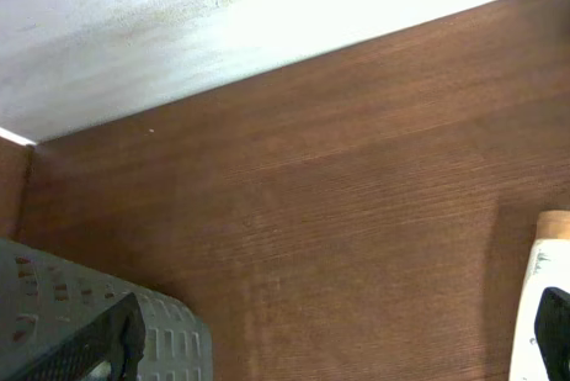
Q1. So how far away from us is the white tube at pixel <564, 266> in this picture, in meters?
A1. 0.329m

Q2. Say whether the grey basket at pixel <27, 297> is less than 0.12m from the pincer tips. Yes or no?
A2. no

Q3. Find the left/right offset of the white tube at pixel <564, 266> relative to the tips of the gripper. Use meters.
A3. right: 0.185m

